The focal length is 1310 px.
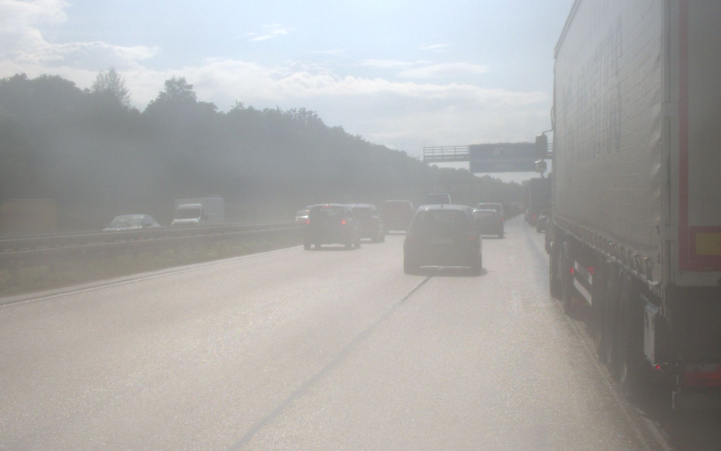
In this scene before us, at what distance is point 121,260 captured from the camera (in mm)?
28455

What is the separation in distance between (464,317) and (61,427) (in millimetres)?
9333

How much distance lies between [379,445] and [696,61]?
3058mm

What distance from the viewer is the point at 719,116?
23.7ft

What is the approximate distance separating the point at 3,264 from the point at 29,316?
488 cm

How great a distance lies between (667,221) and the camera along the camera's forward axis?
7269 mm

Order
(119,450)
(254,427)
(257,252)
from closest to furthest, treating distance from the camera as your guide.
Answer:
(119,450)
(254,427)
(257,252)

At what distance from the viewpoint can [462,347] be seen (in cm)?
1371

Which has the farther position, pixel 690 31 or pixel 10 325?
pixel 10 325

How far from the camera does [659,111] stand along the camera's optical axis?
23.2 ft

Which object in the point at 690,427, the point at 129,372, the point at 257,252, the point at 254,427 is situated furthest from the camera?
the point at 257,252

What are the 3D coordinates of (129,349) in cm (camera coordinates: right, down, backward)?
(-242, 129, -1375)

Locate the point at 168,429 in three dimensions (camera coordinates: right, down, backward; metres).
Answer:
(-1.28, 1.35, -8.73)

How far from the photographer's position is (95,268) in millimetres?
26805

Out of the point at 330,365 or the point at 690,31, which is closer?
the point at 690,31

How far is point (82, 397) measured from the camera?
10355mm

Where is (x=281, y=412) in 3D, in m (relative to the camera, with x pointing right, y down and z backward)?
(-0.58, 1.36, -9.61)

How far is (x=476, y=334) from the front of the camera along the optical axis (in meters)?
15.7

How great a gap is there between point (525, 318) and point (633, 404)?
1073 centimetres

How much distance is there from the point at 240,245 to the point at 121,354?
2710cm

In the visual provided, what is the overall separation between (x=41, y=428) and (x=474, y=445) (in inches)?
116

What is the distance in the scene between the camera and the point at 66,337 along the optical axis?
48.8 feet

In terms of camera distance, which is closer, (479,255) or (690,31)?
(690,31)
